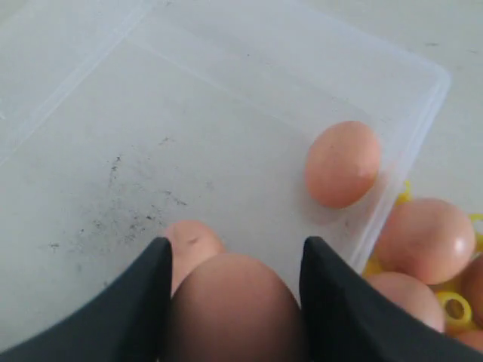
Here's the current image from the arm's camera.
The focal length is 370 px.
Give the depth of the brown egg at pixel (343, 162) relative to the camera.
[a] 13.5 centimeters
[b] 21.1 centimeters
[b] 21.1 centimeters
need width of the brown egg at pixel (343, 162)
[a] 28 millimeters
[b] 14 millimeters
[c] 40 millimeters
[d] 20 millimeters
[c] 40 millimeters
